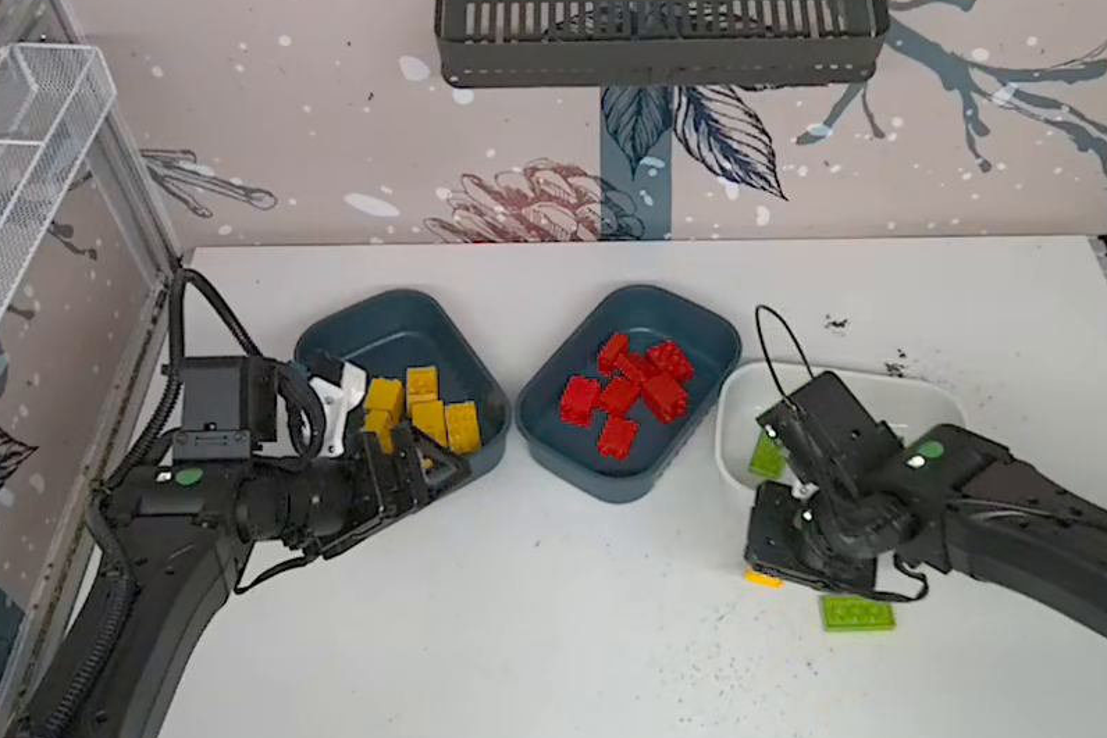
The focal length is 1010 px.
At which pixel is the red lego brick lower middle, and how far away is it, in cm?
(664, 357), 111.2 cm
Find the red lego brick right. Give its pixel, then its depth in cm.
(665, 391), 107.8 cm
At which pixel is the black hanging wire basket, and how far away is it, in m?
(511, 11), 0.974 m
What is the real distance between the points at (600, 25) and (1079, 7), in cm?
50.4
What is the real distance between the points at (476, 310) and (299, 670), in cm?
43.8
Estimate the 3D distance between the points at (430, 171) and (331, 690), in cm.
61.0
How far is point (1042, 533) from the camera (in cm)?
55.2
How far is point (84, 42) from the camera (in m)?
1.06
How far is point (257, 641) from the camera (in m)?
0.92
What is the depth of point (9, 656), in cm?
96.4
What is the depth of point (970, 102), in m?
1.15
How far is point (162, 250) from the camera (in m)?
1.26
